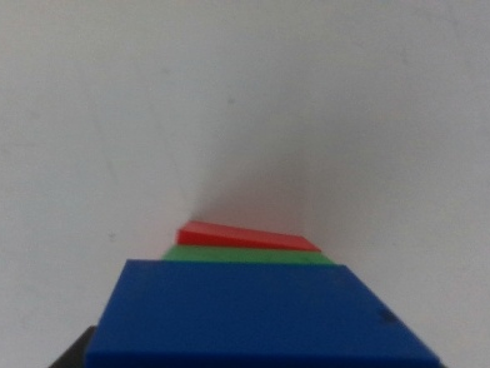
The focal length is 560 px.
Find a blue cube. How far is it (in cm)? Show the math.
Position in the image: (251, 357)
Edges: (86, 355), (435, 355)
Size in pixels = 435 − 86 = 349 px
Actual size ≈ 5.6 cm
Distance from the camera = focal length × actual size / size in pixels = 560 × 5.6 / 349 = 9.0 cm
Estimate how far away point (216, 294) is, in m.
0.114
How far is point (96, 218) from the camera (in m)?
0.232
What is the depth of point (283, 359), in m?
0.085
